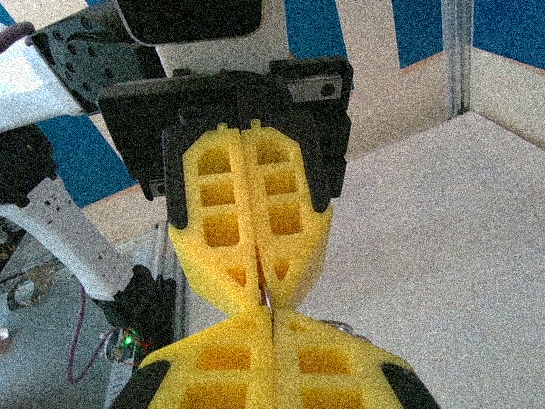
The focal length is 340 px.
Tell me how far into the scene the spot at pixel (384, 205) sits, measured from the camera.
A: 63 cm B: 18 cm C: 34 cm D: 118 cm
A
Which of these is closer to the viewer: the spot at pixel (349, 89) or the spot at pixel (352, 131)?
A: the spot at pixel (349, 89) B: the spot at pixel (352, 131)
A
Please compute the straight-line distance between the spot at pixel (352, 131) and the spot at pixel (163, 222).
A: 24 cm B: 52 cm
B
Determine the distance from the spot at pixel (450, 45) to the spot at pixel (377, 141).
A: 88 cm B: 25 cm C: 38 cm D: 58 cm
B
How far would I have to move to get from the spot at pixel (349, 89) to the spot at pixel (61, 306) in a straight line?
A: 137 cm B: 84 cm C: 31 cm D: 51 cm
B
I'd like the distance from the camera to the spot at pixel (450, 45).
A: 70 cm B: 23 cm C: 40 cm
A
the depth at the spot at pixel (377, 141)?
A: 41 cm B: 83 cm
B
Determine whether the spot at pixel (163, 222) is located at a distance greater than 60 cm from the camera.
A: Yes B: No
A
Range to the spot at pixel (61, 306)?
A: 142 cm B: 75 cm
B
